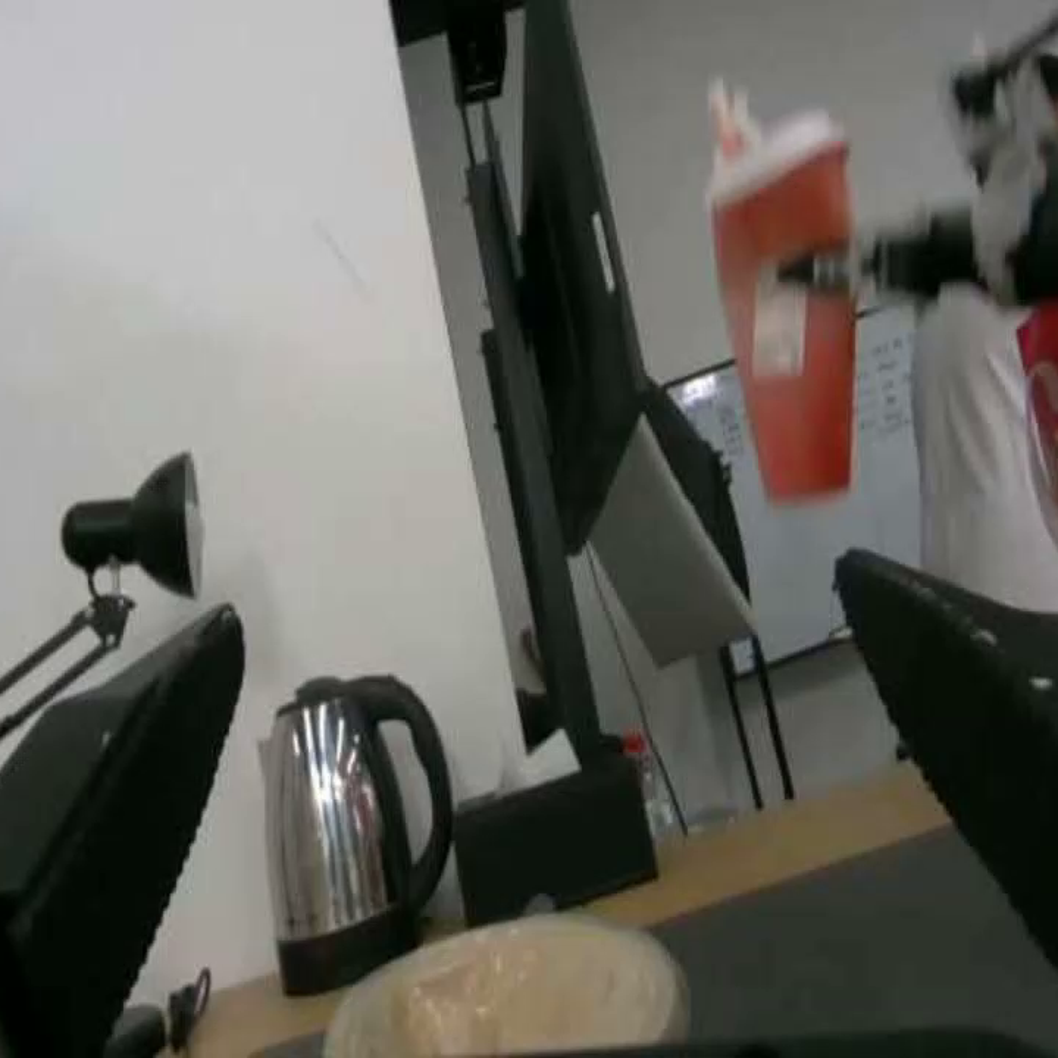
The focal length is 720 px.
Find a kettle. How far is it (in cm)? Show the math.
Location: (351, 891)
Endpoints: (268, 838), (451, 831)
Apparent size = √((451 − 268)² + (838 − 831)²) = 183 px
Physical size ≈ 21.2 cm
Depth = focal length × physical size / apparent size = 720 × 21.2 / 183 = 83.4 cm
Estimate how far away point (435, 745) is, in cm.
82.4
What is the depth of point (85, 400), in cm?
103.5
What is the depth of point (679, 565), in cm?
198.0
